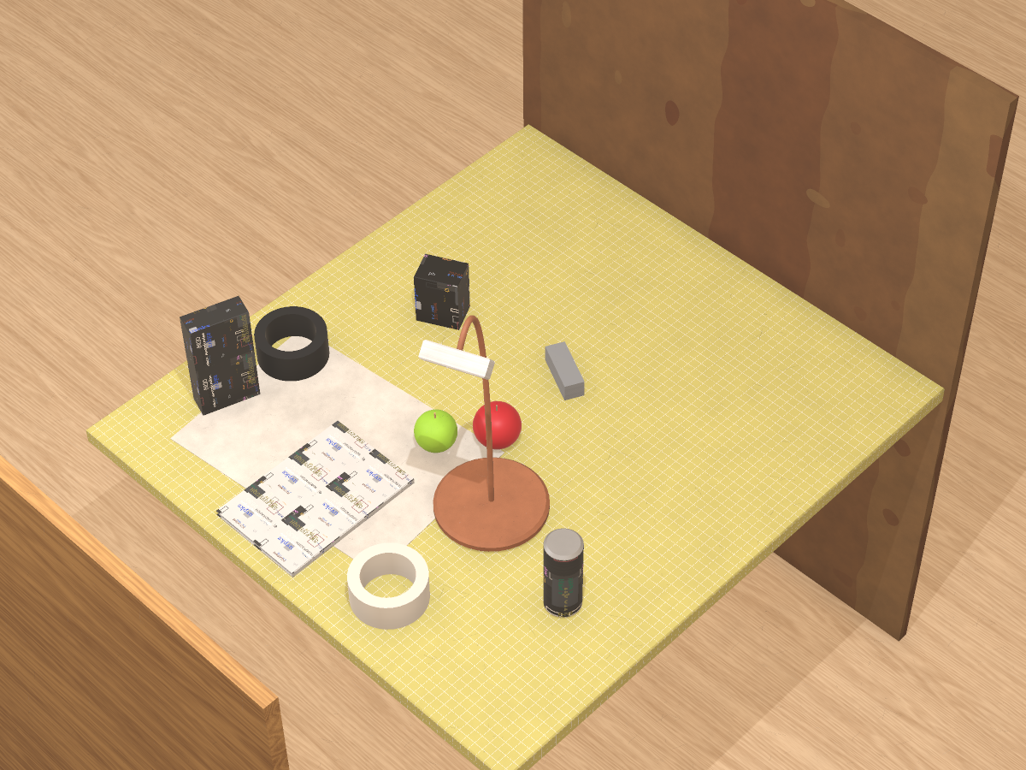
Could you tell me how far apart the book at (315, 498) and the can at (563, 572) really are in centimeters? 41 centimetres
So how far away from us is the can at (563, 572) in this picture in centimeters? 290 centimetres
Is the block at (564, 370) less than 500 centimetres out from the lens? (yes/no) Yes
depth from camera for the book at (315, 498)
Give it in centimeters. 311 centimetres
